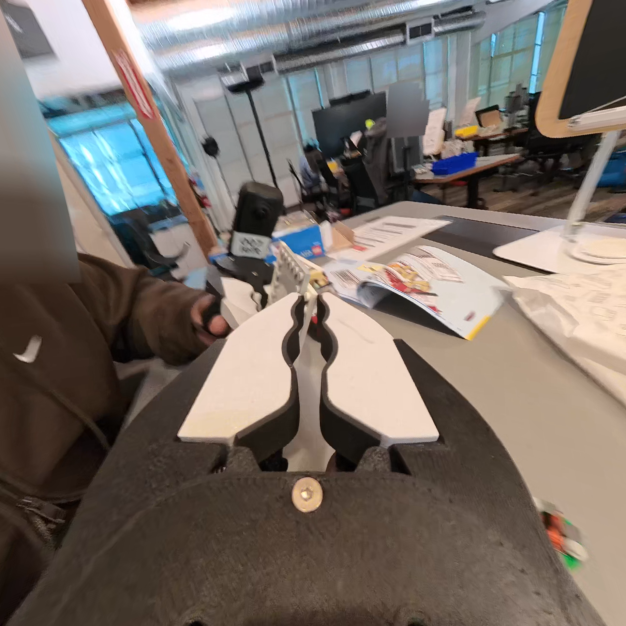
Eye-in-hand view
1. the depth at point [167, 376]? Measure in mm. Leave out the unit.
358
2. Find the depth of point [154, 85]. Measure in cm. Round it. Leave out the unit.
362
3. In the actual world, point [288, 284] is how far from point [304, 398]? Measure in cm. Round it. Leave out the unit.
15
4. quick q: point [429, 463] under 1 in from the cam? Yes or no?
no
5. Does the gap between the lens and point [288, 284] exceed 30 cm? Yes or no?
no
